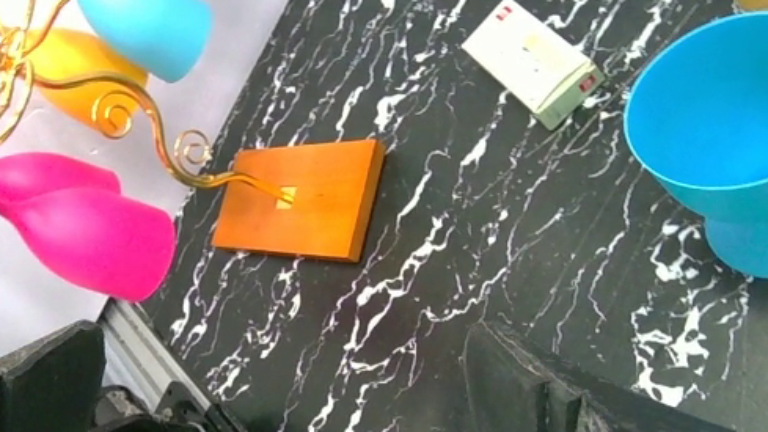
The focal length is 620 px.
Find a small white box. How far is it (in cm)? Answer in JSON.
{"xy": [515, 47], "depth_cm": 49.7}
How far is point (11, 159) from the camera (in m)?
0.512
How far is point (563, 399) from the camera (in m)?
0.094
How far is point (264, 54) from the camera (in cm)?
79.9
